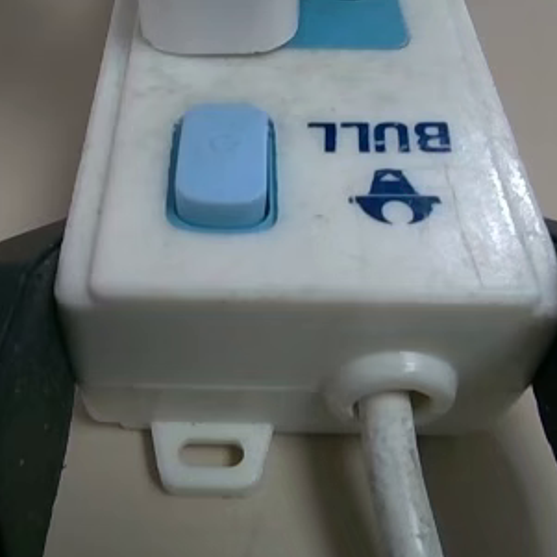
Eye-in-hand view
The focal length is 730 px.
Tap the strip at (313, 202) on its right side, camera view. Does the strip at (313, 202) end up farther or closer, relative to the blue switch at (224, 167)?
closer

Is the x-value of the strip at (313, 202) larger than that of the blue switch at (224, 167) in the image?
yes

